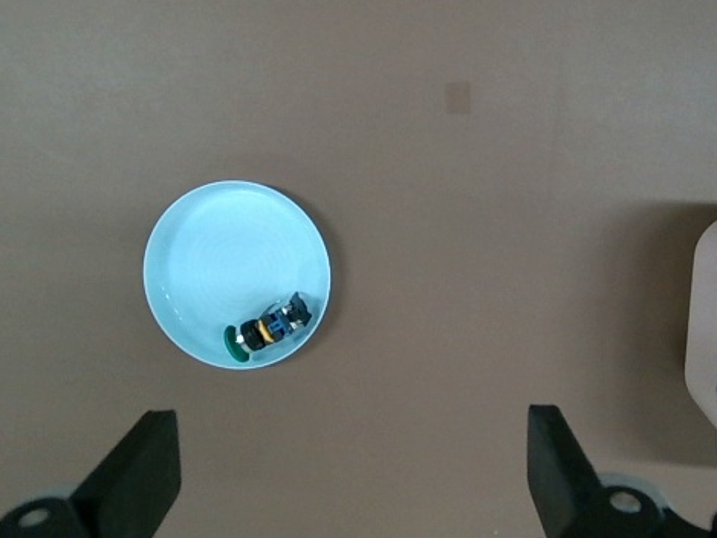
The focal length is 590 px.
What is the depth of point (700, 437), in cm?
57.0
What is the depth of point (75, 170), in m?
0.594
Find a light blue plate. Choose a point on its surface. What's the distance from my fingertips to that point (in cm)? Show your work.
Where the fingertips would meet: at (357, 420), depth ≈ 16.4 cm
Light blue plate: at (231, 249), depth ≈ 58.8 cm
Ahead = object depth - fingertip depth = 58.8 - 16.4 = 42.4 cm
Right of the fingertips ≈ -15.1 cm
Down from the fingertips ≈ -0.9 cm
Straight-line distance = √(ahead² + right² + down²) = √(42.4² + (-15.1)² + (-0.9)²) = 45.0 cm
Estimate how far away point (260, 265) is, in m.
0.587
